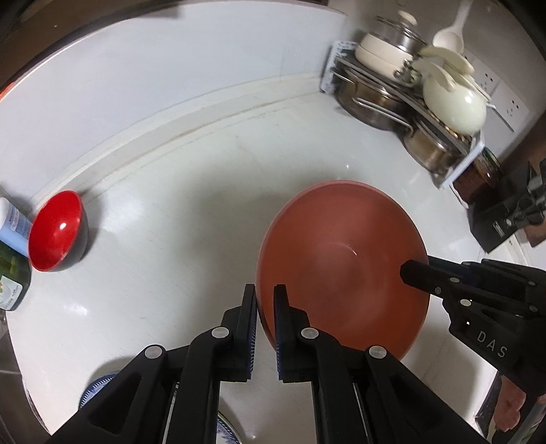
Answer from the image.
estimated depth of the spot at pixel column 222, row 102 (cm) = 34.4
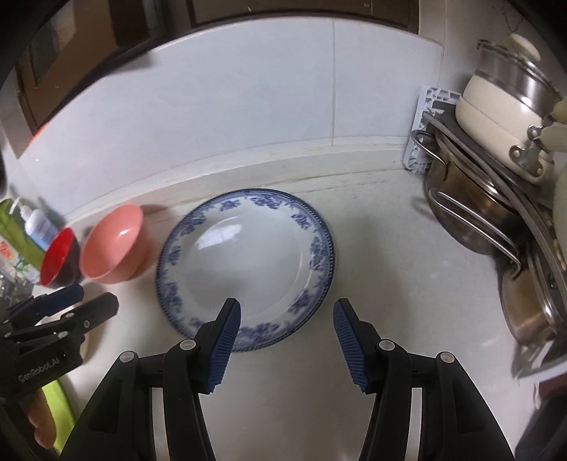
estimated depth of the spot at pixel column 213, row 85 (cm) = 19.2
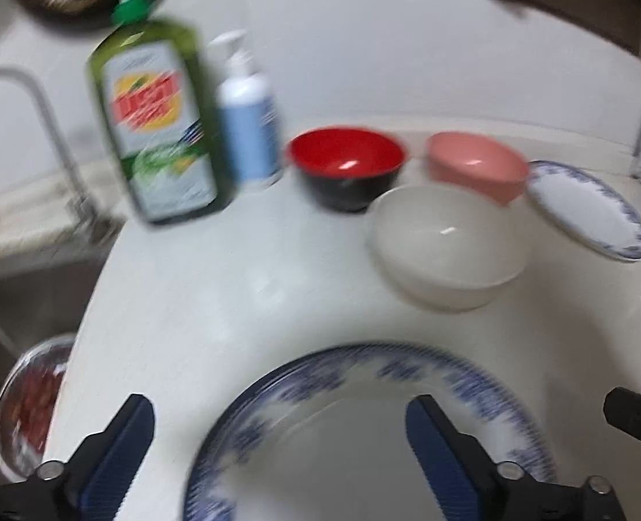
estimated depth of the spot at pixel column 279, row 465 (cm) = 16.3
